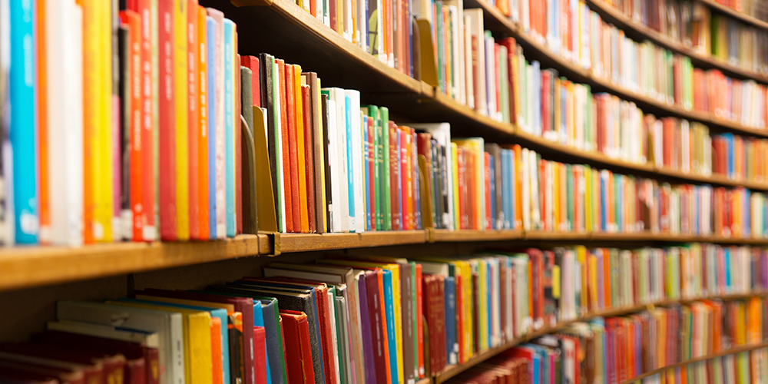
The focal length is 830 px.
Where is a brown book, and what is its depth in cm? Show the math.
Pixel: (316, 150)
Edges: (312, 72), (321, 232)
Apparent size = √((321 - 312)² + (232 - 72)²) = 160 px
Real size ≈ 20.6 cm
Distance from the camera = focal length × real size / apparent size = 830 × 20.6 / 160 = 106.9 cm
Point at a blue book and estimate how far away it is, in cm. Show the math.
Pixel: (211, 127)
Edges: (210, 16), (211, 237)
Apparent size = √((211 - 210)² + (237 - 16)²) = 221 px
Real size ≈ 22.2 cm
Distance from the camera = focal length × real size / apparent size = 830 × 22.2 / 221 = 83.4 cm
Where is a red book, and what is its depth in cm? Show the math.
Pixel: (136, 120)
Edges: (134, 12), (138, 240)
Apparent size = √((138 - 134)² + (240 - 12)²) = 228 px
Real size ≈ 20.3 cm
Distance from the camera = focal length × real size / apparent size = 830 × 20.3 / 228 = 73.9 cm
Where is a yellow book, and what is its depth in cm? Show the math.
Pixel: (300, 147)
Edges: (296, 64), (305, 232)
Apparent size = √((305 - 296)² + (232 - 64)²) = 168 px
Real size ≈ 21.0 cm
Distance from the camera = focal length × real size / apparent size = 830 × 21.0 / 168 = 103.8 cm
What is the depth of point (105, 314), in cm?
84.0
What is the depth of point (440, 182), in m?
1.474
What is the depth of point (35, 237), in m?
0.656
